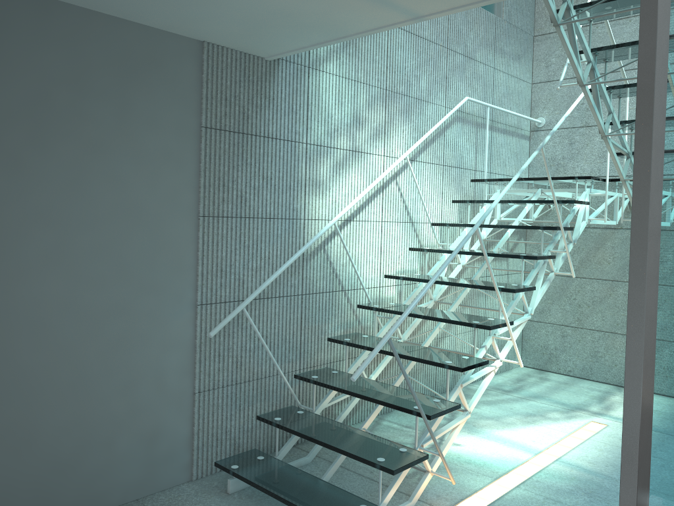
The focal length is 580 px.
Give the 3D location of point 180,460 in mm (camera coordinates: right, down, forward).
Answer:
(-708, 1028, 2631)

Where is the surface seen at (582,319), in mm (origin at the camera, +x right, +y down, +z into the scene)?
(1969, 699, 4684)

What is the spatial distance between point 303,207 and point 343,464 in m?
1.32

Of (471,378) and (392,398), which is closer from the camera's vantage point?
(392,398)

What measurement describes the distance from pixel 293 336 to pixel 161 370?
0.77 metres

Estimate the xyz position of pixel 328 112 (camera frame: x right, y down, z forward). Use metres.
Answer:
(-0.05, -0.66, 3.22)

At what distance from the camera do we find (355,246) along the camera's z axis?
3427 millimetres

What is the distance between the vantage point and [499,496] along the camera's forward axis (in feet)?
8.58

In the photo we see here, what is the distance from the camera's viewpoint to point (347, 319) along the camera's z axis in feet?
11.1

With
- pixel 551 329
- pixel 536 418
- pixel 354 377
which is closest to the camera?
pixel 354 377

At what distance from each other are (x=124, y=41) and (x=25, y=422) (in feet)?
4.99

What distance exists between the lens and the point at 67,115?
2.22m

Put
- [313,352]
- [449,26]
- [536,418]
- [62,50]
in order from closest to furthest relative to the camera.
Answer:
[62,50], [313,352], [536,418], [449,26]

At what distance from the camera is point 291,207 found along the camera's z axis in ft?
9.98

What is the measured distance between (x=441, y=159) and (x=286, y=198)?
57.2 inches

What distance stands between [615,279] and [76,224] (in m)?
3.90

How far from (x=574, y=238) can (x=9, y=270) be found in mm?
3072

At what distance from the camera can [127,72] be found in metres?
2.38

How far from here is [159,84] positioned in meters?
2.49

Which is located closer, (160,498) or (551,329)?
(160,498)

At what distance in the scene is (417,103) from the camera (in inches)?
150

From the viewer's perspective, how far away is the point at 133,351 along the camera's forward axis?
245 centimetres

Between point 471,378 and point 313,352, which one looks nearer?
point 471,378
